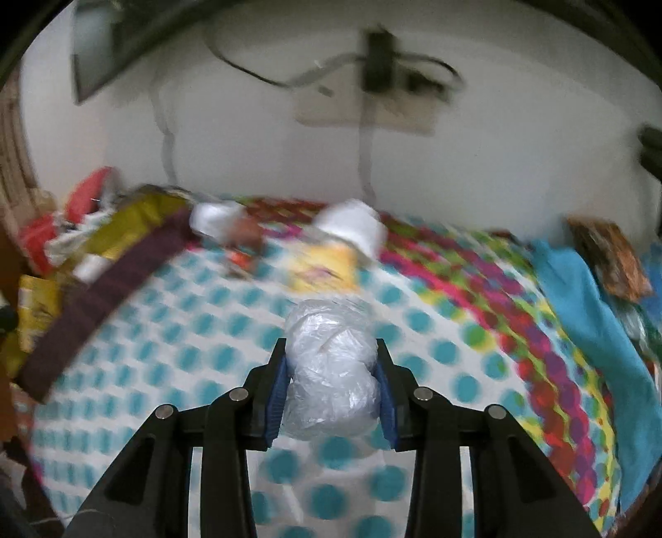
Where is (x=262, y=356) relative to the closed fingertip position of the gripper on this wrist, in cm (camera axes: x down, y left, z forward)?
(2.0, 5.3, 5.4)

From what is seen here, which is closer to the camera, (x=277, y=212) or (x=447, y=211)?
(x=447, y=211)

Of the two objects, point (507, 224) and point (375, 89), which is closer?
point (375, 89)

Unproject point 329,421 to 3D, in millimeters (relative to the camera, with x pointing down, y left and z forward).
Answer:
(49, 0, 80)

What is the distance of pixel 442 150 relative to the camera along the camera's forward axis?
24.8 cm

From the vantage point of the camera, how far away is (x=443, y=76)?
0.605 ft

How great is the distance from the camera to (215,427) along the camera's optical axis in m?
0.06

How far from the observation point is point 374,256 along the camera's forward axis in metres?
0.24

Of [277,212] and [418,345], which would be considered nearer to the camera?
[418,345]

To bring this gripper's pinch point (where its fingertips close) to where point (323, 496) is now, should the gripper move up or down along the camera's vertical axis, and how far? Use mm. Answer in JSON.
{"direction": "down", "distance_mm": 89}

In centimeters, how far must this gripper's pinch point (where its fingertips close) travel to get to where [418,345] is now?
8.6

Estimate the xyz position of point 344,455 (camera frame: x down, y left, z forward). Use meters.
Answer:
(0.106, -0.009, 0.129)

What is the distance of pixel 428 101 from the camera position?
0.21 meters

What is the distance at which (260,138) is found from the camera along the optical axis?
1.033 ft

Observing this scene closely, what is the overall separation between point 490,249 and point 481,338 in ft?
0.45

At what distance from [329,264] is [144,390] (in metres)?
0.19

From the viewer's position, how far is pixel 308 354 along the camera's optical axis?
100mm

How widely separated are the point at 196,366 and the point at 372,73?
1.006 feet

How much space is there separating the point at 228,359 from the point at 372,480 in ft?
0.45

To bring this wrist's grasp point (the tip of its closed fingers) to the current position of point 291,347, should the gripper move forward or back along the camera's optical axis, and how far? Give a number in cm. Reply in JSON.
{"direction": "back", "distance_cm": 2.5}

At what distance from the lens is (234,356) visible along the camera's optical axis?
0.600 feet

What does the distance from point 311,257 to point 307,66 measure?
0.771 ft

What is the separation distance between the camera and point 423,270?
24.1cm

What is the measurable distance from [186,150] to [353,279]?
40.5 centimetres

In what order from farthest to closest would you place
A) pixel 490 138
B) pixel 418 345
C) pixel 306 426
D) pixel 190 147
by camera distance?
pixel 190 147
pixel 490 138
pixel 418 345
pixel 306 426

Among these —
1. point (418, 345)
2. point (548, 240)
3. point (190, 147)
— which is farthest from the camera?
point (190, 147)

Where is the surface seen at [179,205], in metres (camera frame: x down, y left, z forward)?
(-0.105, 0.209, 0.297)
